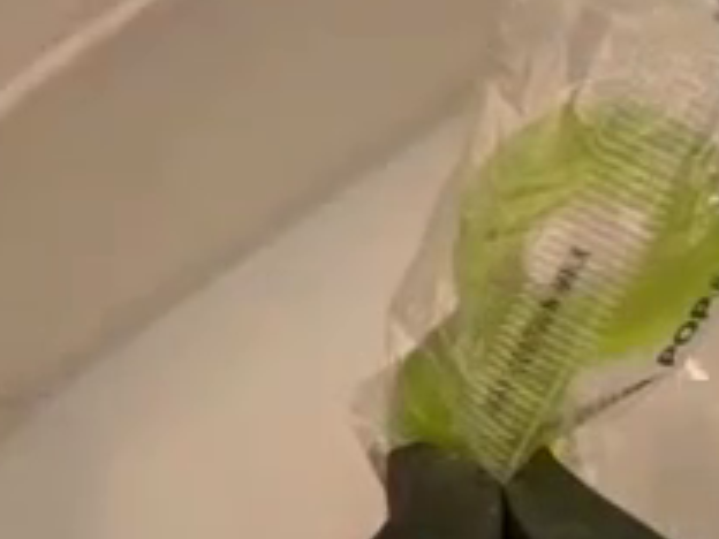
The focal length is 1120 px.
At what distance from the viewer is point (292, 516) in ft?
0.70

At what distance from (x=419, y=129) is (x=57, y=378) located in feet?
0.29

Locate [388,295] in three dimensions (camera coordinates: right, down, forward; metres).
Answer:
(0.006, 0.005, 0.221)

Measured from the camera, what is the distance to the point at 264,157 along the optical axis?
0.21 m

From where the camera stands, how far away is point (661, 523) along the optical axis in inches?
7.85

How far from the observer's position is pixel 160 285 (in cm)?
22.4

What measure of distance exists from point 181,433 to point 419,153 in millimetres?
74

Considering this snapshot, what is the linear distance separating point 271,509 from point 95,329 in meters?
0.05

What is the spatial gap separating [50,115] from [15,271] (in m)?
0.04

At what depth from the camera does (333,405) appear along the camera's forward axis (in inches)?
8.59

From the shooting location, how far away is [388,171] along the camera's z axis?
229 millimetres

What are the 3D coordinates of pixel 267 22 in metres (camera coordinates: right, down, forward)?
(-0.014, -0.038, 0.177)

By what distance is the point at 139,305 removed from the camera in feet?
0.74

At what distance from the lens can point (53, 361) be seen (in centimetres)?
22.4

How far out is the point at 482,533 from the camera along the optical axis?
0.08 metres

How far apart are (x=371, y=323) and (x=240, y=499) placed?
0.141 feet

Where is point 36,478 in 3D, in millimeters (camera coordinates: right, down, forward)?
(-66, 43, 229)

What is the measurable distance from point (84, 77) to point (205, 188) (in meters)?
0.04
